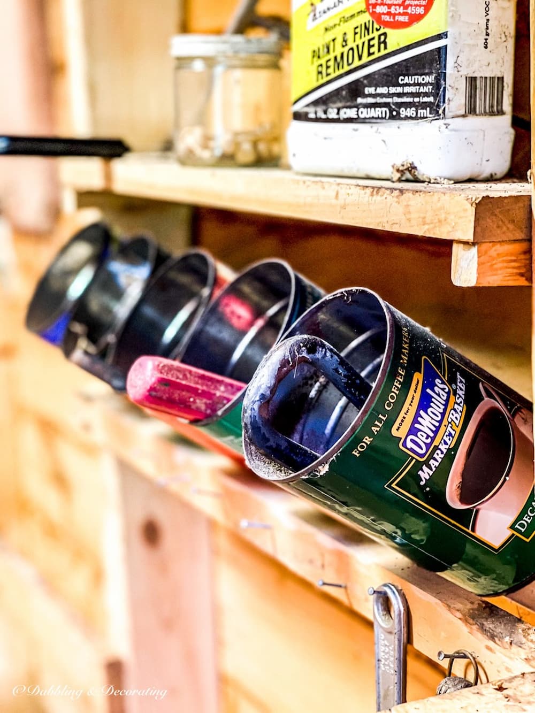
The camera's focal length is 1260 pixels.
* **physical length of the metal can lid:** 7.1 centimetres.
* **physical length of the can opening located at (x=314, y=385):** 10.6 centimetres.
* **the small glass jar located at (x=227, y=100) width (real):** 6.9 centimetres.
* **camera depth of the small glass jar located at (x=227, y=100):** 83.0 centimetres.
